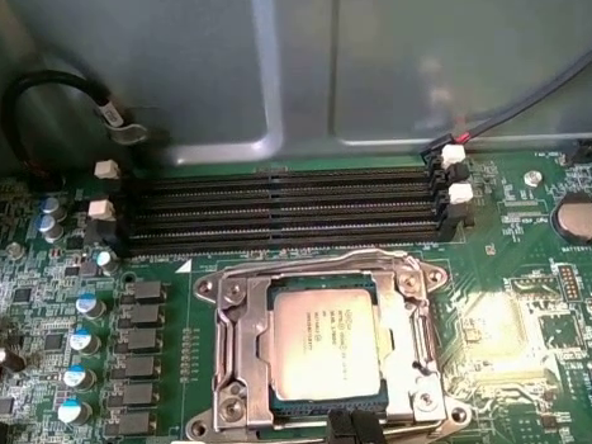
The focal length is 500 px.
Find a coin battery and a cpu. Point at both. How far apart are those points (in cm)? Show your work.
Coin battery: at (578, 215), depth ≈ 21.5 cm
Cpu: at (326, 343), depth ≈ 18.8 cm
Gap across the image ≈ 12.2 cm
Depth gap = 21.5 - 18.8 = 2.7 cm
Distance = √(gap across the image² + depth gap²) = √(12.2² + 2.7²) = 12.5 cm
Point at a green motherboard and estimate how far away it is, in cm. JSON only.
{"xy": [516, 395], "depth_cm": 18.7}
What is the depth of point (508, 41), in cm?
18.2
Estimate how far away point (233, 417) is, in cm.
17.7
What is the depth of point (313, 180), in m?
0.224
